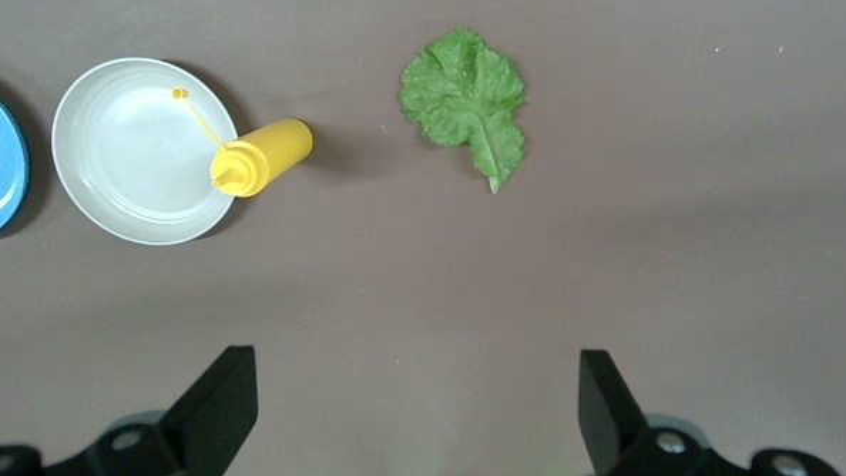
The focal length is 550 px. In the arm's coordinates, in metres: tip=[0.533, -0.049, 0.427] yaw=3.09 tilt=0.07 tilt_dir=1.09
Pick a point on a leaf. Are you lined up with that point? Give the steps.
Leaf: pixel (460, 91)
Spot straight below the gripper: (456, 145)
Gap right in the picture ≈ 0.005 m
Gap up in the picture ≈ 0.057 m
Picture right, in the arm's axes = (cos(yaw), sin(yaw)) = (cos(3.09), sin(3.09)) = (-0.999, 0.052)
Picture up, in the arm's axes = (-sin(yaw), cos(yaw)) = (-0.052, -0.999)
Move = gap right × picture right + gap up × picture up = 0.005 × (-0.999, 0.052) + 0.057 × (-0.052, -0.999) = (-0.008, -0.057) m
Goal = tip + move = (0.533, -0.049) + (-0.008, -0.057) = (0.525, -0.106) m
Distance to move = √((-0.008)² + (-0.057)²) = 0.058 m
Lined up (within 0.02 m)? 0.058 ≥ 0.02, so no
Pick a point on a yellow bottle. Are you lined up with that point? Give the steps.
Yellow bottle: pixel (248, 163)
Spot straight below the gripper: (456, 145)
Gap right in the picture ≈ -0.164 m
Gap up in the picture ≈ 0.011 m, after correcting for the viewing angle (in raw pixels, the point is below the landing spot)
Picture right, in the arm's axes = (cos(yaw), sin(yaw)) = (cos(3.09), sin(3.09)) = (-0.999, 0.052)
Picture up, in the arm's axes = (-sin(yaw), cos(yaw)) = (-0.052, -0.999)
Move = gap right × picture right + gap up × picture up = -0.164 × (-0.999, 0.052) + 0.011 × (-0.052, -0.999) = (0.163, -0.020) m
Goal = tip + move = (0.533, -0.049) + (0.163, -0.020) = (0.696, -0.069) m
Distance to move = √(0.163² + (-0.020)²) = 0.164 m
Lined up (within 0.02 m)? 0.164 ≥ 0.02, so no
